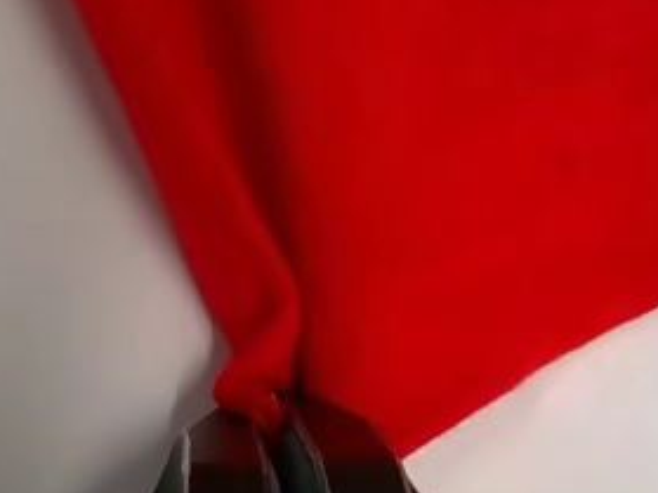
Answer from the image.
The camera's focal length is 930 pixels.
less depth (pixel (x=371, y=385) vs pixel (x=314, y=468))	pixel (x=314, y=468)
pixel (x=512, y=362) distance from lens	4.2in
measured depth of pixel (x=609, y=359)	4.5in
